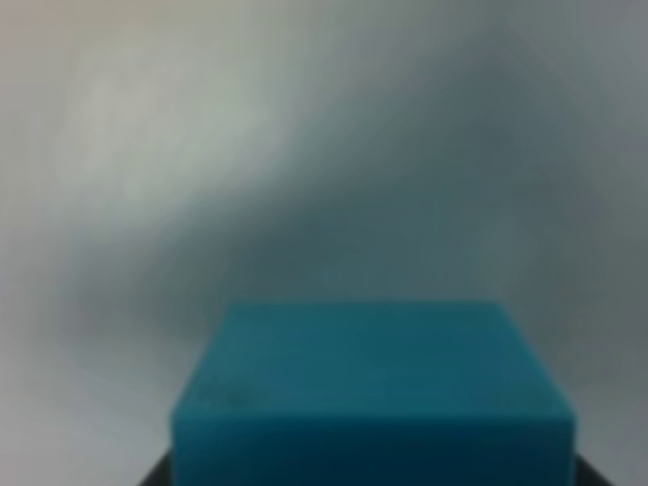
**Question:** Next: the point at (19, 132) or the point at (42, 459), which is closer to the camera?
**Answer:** the point at (42, 459)

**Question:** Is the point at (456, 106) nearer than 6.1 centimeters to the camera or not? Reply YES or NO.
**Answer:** NO

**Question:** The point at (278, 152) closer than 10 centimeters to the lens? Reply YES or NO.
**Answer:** NO

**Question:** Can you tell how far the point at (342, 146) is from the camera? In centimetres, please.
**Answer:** 14.9 centimeters

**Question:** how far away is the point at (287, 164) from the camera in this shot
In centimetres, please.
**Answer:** 15.0 centimeters

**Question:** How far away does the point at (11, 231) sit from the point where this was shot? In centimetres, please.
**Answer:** 15.4 centimeters

